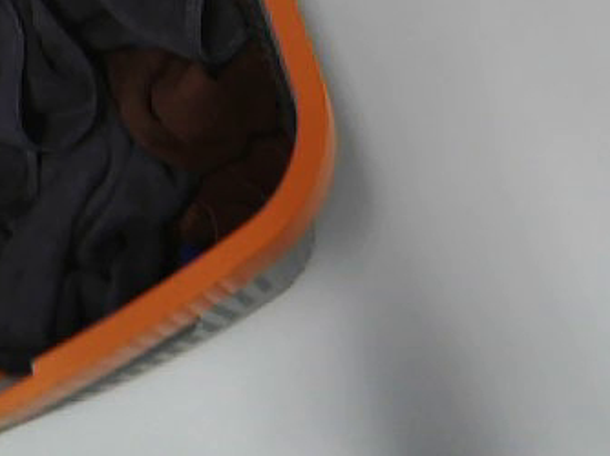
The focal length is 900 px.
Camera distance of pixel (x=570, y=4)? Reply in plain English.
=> The depth is 18.7 in.
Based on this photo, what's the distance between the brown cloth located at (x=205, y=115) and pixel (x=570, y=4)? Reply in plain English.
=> Roughly 8.6 in.
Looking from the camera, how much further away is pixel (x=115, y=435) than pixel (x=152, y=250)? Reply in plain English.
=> Pixel (x=115, y=435) sits 2.5 in further back.
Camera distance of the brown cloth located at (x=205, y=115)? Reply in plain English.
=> 14.5 in from the camera.
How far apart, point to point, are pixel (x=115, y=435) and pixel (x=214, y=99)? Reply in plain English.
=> ~7.3 in
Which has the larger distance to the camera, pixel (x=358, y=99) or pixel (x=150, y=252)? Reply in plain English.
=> Pixel (x=358, y=99) is further away.
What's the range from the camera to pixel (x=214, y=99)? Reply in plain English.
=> 14.4 in, roughly.
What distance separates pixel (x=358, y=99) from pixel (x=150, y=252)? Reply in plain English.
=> About 5.9 in, straight-line.
